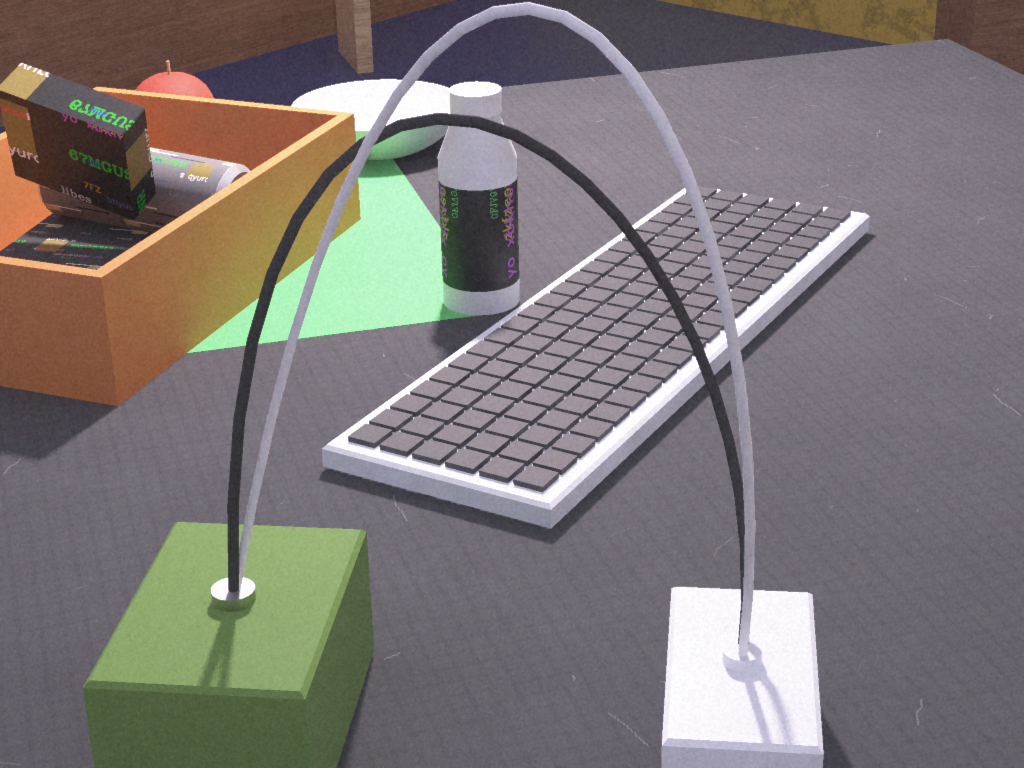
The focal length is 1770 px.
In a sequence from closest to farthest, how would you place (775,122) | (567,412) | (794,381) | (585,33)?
(585,33), (567,412), (794,381), (775,122)

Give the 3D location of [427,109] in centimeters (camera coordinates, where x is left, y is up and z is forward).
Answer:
(6.5, 21.2, 137.2)

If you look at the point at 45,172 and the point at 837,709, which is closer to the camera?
the point at 837,709

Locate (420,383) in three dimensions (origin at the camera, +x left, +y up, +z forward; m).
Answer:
(0.049, 0.000, 0.944)

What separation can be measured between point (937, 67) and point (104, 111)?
776mm

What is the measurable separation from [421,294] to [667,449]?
246mm

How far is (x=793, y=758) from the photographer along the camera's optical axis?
61.0cm

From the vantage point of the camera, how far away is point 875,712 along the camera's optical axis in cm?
70.0

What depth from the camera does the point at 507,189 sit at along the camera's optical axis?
1.031m

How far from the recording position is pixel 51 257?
3.554 feet

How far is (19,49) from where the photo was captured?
13.562 feet

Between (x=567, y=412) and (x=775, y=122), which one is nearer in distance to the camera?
(x=567, y=412)

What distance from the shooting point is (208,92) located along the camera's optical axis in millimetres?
1328

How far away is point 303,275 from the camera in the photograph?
1.119 meters

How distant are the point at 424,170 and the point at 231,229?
0.280 m

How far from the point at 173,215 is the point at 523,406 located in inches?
11.95

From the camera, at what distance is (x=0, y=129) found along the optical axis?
4.138 meters
